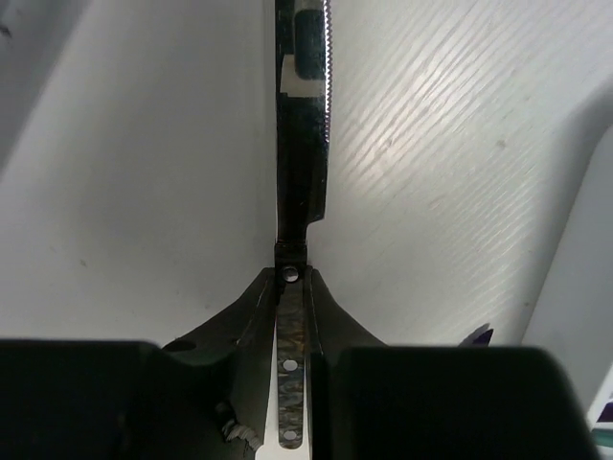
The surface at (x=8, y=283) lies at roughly 157 mm from the camera.
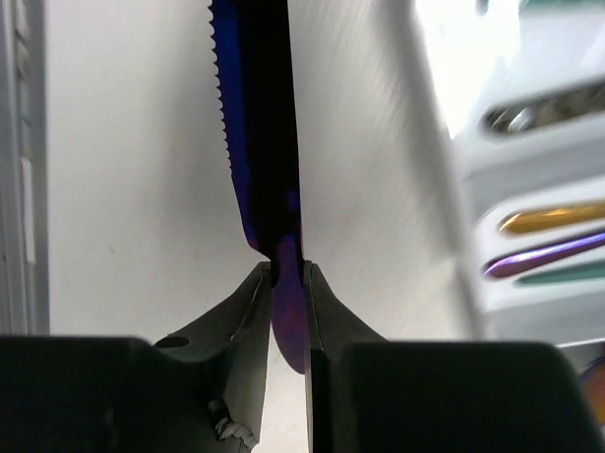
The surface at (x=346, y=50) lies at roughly 174 mm from the camera.
